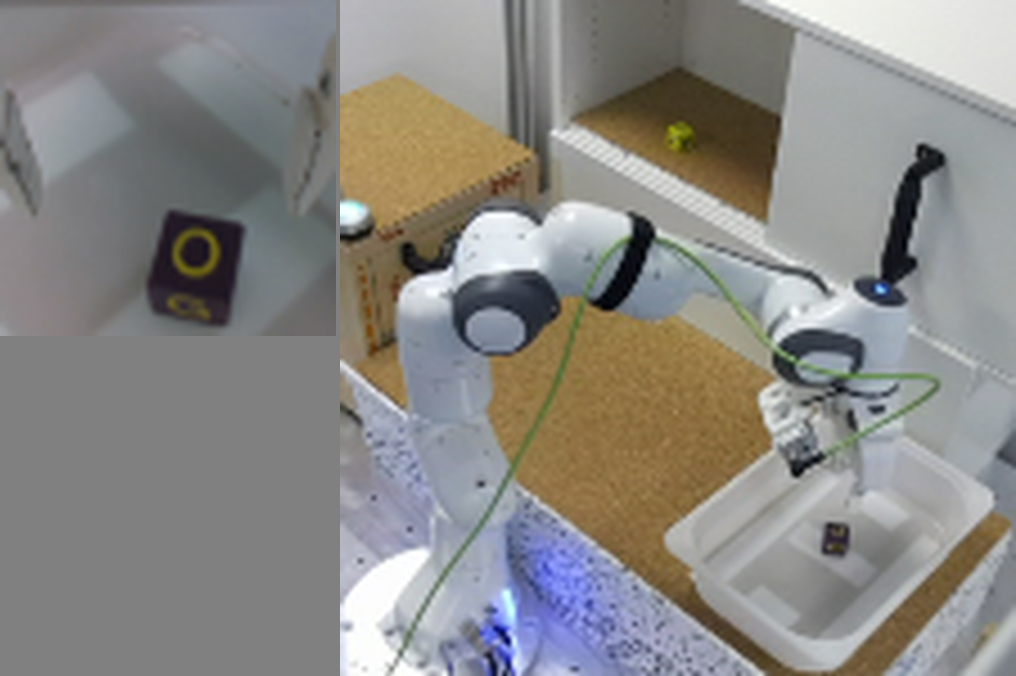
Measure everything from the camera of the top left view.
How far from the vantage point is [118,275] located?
0.254 m

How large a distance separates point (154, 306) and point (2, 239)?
0.270ft

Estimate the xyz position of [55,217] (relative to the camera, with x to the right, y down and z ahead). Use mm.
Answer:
(-55, 24, 270)

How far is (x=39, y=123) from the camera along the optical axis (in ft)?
0.985

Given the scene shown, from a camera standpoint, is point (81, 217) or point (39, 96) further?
point (39, 96)

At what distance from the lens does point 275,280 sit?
0.830ft

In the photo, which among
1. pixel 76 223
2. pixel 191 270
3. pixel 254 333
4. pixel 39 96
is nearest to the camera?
pixel 191 270

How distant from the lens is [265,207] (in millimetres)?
274

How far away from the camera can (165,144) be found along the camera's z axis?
0.294 metres

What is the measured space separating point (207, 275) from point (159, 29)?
0.181 m

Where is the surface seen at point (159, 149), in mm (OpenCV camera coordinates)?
(-4, -10, 292)

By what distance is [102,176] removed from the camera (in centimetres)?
28.2

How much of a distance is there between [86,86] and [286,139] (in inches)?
4.53

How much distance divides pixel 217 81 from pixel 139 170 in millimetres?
76

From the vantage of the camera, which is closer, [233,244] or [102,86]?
[233,244]

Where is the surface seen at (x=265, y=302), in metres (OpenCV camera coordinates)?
(0.044, 0.061, 0.248)

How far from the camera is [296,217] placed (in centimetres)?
27.1

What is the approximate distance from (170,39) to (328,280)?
0.560 ft

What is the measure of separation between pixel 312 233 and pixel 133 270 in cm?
8.8

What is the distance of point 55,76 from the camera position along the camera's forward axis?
12.53 inches

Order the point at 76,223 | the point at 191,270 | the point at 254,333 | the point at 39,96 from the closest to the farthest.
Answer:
the point at 191,270, the point at 254,333, the point at 76,223, the point at 39,96

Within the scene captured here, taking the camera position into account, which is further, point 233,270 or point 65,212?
point 65,212

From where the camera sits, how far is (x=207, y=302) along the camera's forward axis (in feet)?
0.704
